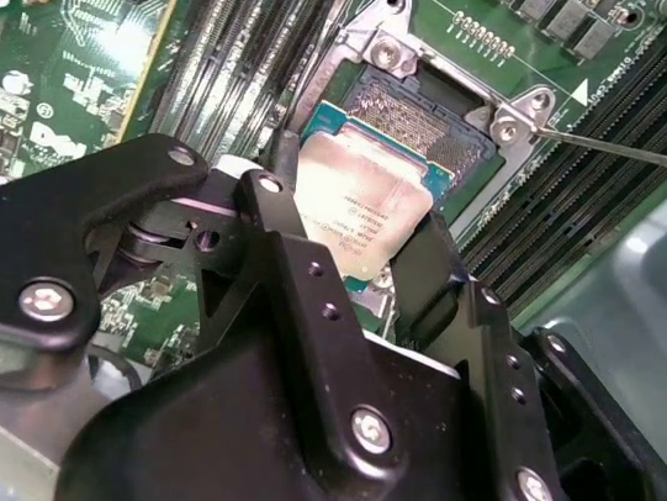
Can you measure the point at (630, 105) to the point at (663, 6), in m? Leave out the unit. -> 0.029
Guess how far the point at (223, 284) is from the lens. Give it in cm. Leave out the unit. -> 11.0
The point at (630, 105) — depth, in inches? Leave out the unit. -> 6.1
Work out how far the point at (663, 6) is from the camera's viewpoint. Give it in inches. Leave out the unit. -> 5.4
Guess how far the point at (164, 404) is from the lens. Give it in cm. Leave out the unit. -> 5.9
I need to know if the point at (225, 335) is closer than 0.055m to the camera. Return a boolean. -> False
